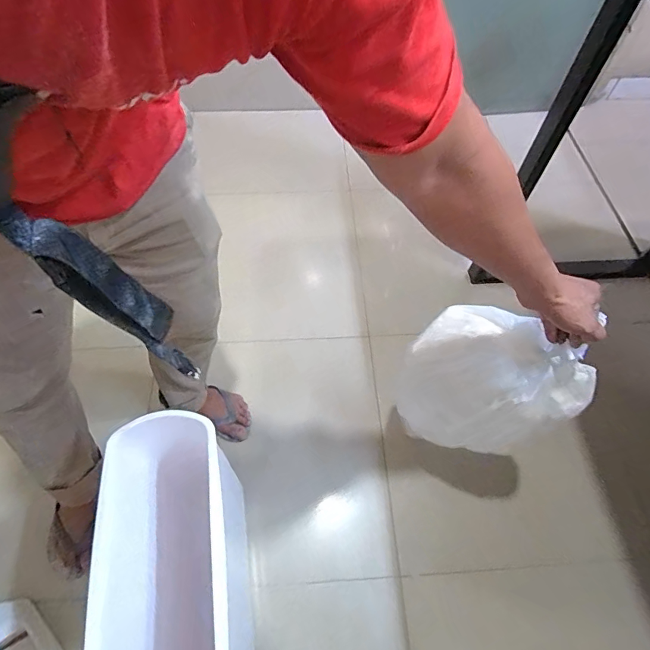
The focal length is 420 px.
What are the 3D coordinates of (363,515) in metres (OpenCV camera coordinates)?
(0.088, 0.435, 0.966)

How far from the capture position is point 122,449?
62.8 centimetres

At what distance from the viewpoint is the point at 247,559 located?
0.910 m

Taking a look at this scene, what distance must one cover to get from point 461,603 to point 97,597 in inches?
27.79

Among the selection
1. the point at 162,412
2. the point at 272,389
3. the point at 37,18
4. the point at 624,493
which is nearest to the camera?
the point at 37,18

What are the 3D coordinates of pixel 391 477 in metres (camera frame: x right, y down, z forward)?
(0.158, 0.363, 1.007)

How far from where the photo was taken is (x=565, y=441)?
1.014m

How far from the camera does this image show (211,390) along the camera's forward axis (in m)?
1.061

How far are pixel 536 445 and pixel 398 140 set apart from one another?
92.7cm

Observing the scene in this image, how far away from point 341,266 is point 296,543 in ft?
2.551

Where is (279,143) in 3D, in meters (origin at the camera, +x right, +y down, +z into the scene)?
(-0.149, -0.595, 1.380)

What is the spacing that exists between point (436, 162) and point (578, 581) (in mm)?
952

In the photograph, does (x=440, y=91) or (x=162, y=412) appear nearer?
(x=440, y=91)

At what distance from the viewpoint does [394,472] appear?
1.011 metres

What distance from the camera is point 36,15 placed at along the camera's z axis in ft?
0.562

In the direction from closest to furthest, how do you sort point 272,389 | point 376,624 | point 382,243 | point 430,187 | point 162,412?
1. point 430,187
2. point 162,412
3. point 376,624
4. point 272,389
5. point 382,243

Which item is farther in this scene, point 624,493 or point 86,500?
point 624,493

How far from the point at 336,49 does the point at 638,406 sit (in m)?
1.447

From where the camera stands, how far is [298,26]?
0.736 feet

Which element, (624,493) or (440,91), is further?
(624,493)

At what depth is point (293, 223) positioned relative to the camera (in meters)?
1.368

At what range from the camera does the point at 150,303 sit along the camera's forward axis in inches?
16.17

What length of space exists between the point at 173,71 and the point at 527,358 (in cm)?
57.7
